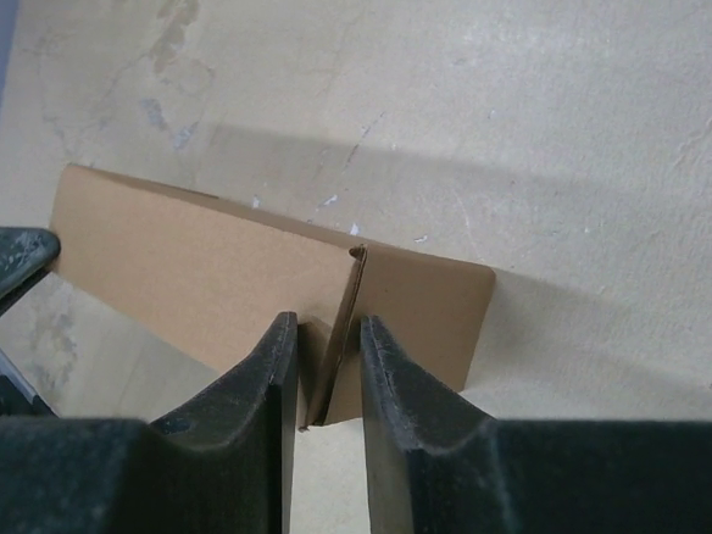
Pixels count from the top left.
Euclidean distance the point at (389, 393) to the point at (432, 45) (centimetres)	18.7
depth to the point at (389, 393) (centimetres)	9.0
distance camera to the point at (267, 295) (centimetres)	15.5
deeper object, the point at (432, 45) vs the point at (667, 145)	point at (432, 45)
